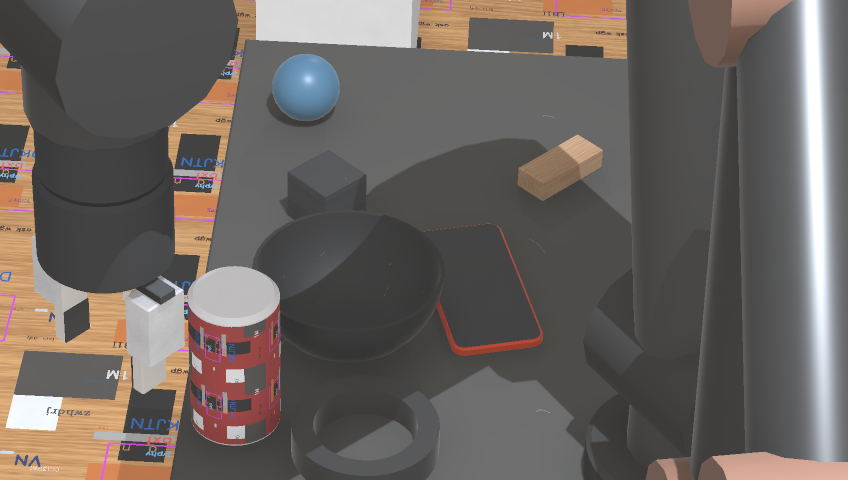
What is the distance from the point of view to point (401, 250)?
6.969ft

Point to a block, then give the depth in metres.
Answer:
(325, 186), 2.178 metres

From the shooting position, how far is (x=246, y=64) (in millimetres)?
2385

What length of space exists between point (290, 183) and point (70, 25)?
32.99 inches

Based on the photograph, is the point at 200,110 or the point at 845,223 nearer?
the point at 845,223

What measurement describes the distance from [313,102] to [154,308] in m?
0.786

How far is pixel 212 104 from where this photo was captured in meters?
3.871

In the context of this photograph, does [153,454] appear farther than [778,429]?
Yes

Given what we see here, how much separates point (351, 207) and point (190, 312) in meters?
0.287

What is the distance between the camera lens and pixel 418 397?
2.016 m

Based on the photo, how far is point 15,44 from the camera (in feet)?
4.635

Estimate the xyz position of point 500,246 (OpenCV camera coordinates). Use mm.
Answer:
(61, 5, 2183)

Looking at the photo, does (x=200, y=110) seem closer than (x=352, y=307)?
No

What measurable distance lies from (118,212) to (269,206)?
2.459 feet

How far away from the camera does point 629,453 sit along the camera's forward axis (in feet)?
6.428

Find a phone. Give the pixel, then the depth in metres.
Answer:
(483, 292), 2.138 metres

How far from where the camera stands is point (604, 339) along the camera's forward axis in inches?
75.43

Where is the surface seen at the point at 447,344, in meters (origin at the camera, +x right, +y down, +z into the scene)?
(0.018, 0.080, 2.100)

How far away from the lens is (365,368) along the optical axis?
2.076 metres
